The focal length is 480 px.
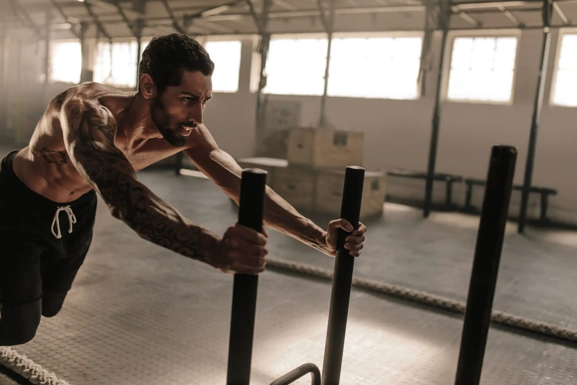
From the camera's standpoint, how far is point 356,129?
7.98 meters

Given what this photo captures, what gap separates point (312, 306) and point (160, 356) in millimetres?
972

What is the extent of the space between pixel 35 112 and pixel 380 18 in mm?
8059

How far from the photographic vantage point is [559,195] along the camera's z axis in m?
6.45

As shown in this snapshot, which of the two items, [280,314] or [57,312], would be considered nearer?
[57,312]

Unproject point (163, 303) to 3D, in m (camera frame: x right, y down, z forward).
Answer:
(-0.66, 0.58, 2.56)

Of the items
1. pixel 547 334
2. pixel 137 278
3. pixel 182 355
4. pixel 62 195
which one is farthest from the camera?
pixel 137 278

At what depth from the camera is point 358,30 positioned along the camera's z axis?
7.07 metres

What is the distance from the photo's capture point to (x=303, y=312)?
2564 millimetres

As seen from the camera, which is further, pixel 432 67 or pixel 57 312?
pixel 432 67

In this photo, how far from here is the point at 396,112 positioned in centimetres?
760

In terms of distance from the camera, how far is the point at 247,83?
9.40 metres

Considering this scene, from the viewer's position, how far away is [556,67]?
6.48 meters

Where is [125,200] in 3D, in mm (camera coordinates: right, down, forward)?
(-327, 15, 972)

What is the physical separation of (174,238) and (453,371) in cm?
158

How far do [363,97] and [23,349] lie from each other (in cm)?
672

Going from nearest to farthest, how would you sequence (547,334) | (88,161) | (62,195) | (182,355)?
(88,161) < (62,195) < (182,355) < (547,334)

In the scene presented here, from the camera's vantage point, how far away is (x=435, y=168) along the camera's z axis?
7375 mm

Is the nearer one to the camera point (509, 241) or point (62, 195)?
point (62, 195)

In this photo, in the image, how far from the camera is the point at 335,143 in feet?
19.2

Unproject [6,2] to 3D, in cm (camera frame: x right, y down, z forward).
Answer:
(-606, -408, 1040)

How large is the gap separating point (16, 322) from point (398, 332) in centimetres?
167

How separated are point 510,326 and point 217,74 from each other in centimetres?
839
